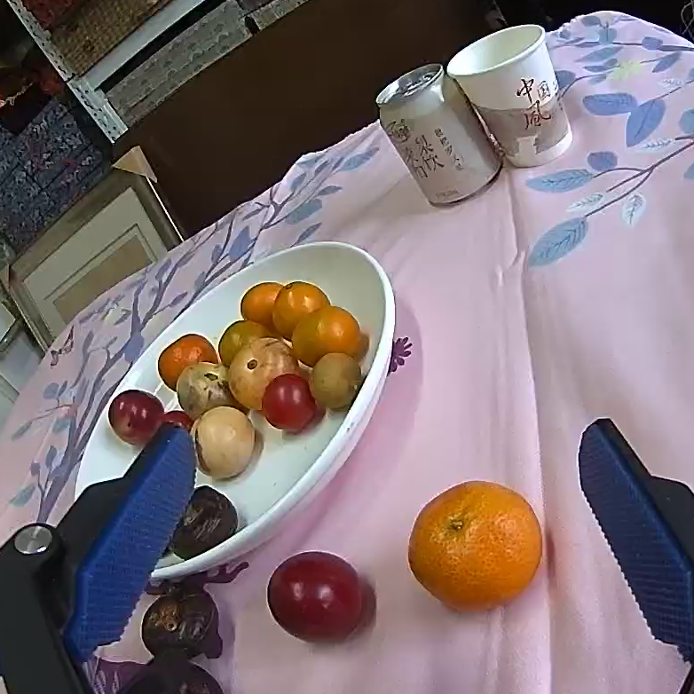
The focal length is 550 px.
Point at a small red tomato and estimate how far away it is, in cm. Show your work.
Location: (289, 406)
Edge pixels: (277, 377), (299, 430)
Size in pixels = √((299 - 277)² + (430 - 377)²) = 57 px
Real size ≈ 3.1 cm
Distance from the camera = focal length · real size / size in pixels = 550 · 3.1 / 57 = 29.9 cm
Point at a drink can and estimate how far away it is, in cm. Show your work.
Location: (428, 117)
Edge pixels: (401, 157), (474, 112)
Size in pixels = √((474 - 401)² + (157 - 112)²) = 86 px
Real size ≈ 6.1 cm
Distance from the camera = focal length · real size / size in pixels = 550 · 6.1 / 86 = 39.0 cm
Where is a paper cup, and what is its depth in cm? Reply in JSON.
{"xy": [507, 77], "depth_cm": 32.4}
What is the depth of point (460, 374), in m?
0.271
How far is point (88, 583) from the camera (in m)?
0.063
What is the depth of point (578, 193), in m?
0.315
